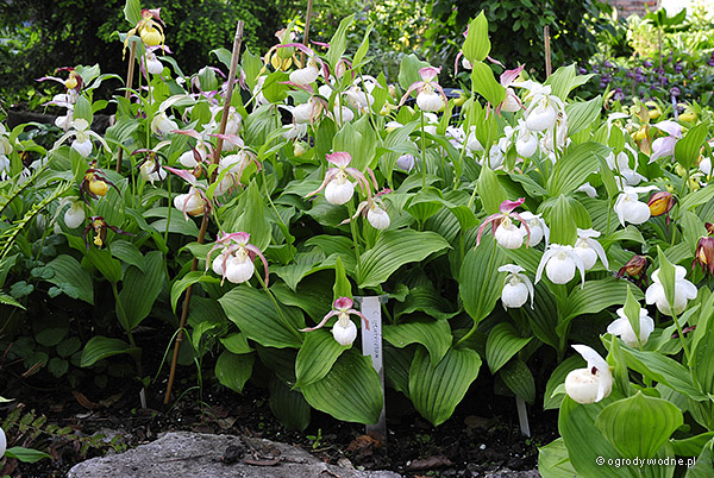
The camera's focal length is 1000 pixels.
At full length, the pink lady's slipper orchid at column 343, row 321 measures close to 9cm.
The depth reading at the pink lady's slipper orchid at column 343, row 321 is 146cm.
